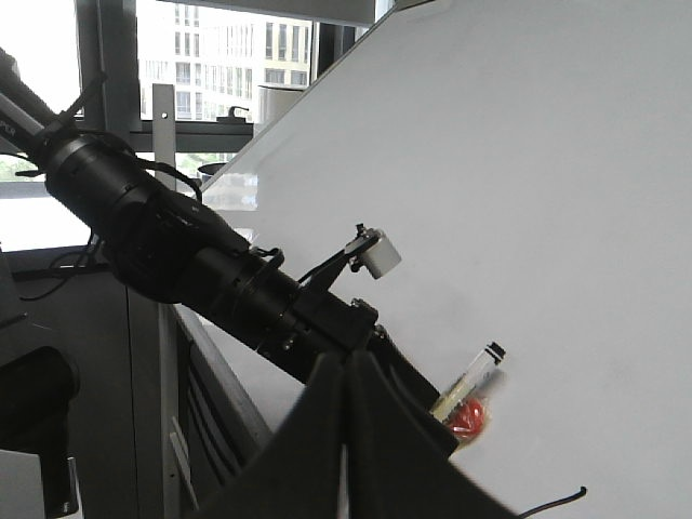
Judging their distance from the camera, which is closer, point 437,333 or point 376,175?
point 437,333

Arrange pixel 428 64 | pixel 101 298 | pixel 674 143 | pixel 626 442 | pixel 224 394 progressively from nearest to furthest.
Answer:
pixel 626 442 → pixel 674 143 → pixel 224 394 → pixel 428 64 → pixel 101 298

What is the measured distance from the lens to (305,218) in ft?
2.285

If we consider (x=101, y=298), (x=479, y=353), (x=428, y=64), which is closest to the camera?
(x=479, y=353)

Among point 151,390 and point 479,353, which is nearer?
point 479,353

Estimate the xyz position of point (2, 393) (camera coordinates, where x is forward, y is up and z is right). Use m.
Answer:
(0.451, -0.122, -0.294)

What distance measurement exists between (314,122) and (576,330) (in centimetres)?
59.8

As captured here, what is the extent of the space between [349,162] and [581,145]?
1.032 ft

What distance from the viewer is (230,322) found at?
0.348m

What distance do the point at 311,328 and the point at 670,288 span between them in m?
0.248

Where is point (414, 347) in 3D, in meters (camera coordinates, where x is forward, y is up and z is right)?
(0.460, -0.086, 0.056)

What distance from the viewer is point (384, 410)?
0.089 metres

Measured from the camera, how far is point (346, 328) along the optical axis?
0.353 m

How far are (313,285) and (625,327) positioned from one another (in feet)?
0.712

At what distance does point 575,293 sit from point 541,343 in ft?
0.156

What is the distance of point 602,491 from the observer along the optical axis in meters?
0.314

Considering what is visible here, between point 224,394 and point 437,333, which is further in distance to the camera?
point 224,394

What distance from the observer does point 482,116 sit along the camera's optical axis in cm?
61.3

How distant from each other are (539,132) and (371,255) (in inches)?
10.95

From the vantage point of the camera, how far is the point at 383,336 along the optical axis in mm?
364

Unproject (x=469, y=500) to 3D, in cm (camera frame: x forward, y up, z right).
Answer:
(6.6, -3.1, 1.5)

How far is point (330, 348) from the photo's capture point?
0.346 meters

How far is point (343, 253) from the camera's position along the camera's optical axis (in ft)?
1.210
